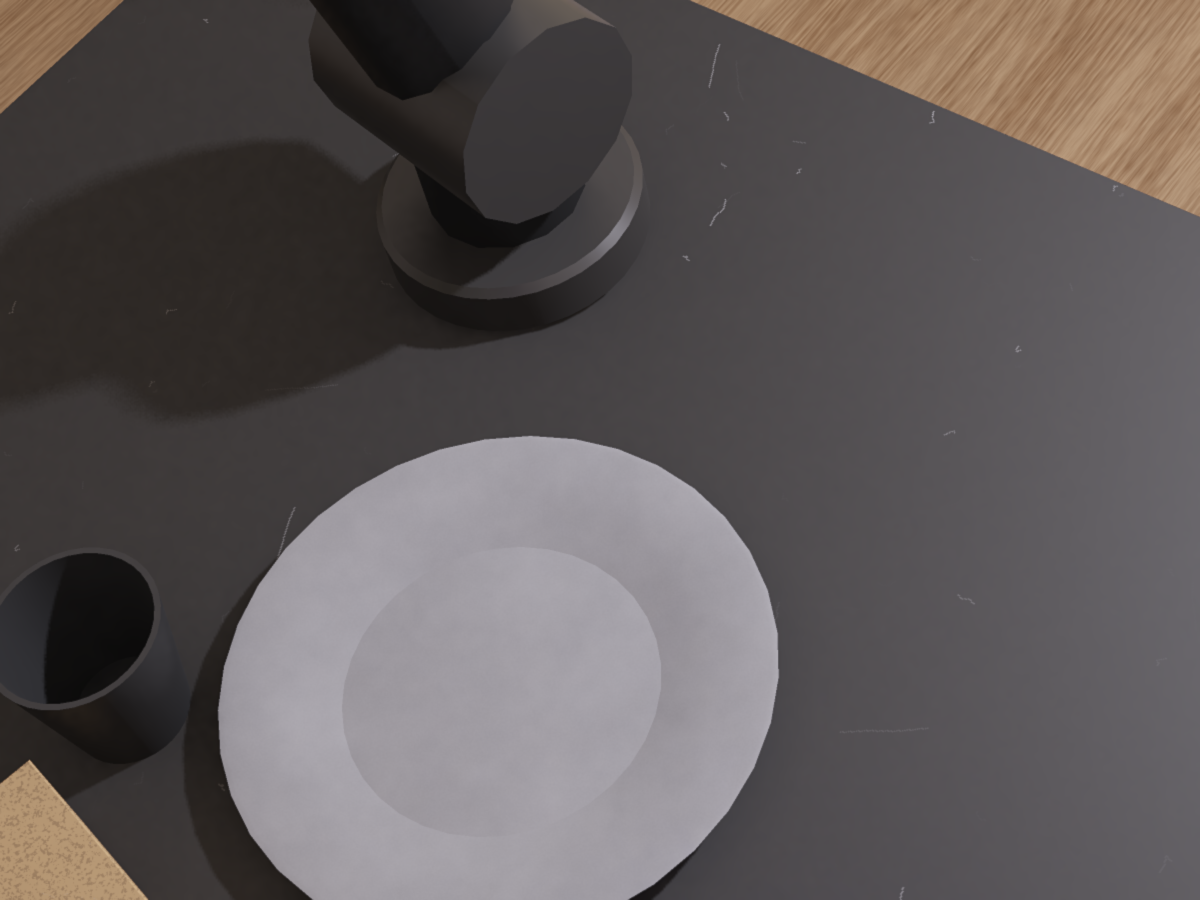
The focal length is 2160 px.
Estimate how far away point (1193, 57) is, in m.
2.189
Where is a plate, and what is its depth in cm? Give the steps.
Pixel: (499, 680)
Edges: (224, 668), (777, 668)
Apparent size = 777 - 224 = 553 px
Real size: about 26.2 cm
Depth = focal length * real size / apparent size = 2160 * 26.2 / 553 = 102.3 cm
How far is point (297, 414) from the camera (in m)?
1.125
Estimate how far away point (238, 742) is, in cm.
100.1
